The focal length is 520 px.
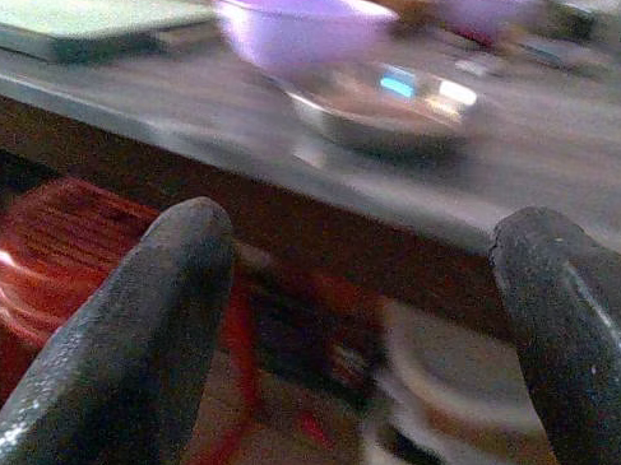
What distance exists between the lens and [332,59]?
1.183 feet

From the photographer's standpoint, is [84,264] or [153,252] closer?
[153,252]

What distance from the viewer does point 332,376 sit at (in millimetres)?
950

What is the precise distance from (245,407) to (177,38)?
2.100 ft

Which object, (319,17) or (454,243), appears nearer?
(454,243)

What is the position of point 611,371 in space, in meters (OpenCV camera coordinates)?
(0.036, 0.017, 0.063)

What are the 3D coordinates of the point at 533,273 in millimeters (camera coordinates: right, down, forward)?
(36, 7, 84)

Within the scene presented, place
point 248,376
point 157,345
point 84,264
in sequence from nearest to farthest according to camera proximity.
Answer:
point 157,345, point 84,264, point 248,376

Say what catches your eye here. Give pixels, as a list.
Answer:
- metal dish (381, 108)

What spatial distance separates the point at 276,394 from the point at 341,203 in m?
0.842

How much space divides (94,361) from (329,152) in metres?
0.262

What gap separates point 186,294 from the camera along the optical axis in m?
0.073

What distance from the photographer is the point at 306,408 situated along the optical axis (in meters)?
1.027

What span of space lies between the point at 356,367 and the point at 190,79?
63.9 cm

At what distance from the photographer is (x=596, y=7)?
2.352 ft

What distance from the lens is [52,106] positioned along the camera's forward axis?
0.354 m

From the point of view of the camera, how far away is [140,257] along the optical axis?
0.246 feet

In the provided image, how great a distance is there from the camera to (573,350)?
7.1cm
